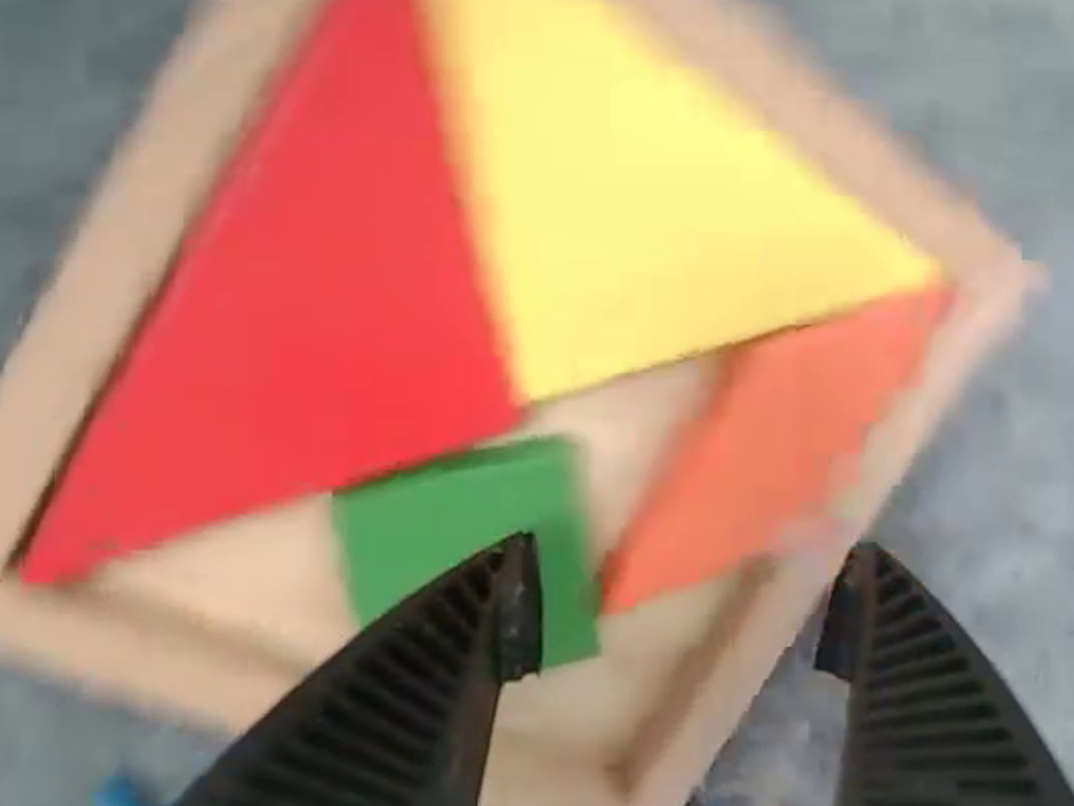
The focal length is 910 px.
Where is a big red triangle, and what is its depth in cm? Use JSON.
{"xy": [313, 351], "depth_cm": 12.4}
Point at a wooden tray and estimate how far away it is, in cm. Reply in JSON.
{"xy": [605, 744], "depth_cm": 16.7}
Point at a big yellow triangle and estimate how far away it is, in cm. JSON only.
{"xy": [653, 228], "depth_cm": 13.4}
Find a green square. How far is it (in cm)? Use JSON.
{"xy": [412, 522], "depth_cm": 13.2}
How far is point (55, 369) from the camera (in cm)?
11.7
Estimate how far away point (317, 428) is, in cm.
12.7
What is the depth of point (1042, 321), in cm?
16.7
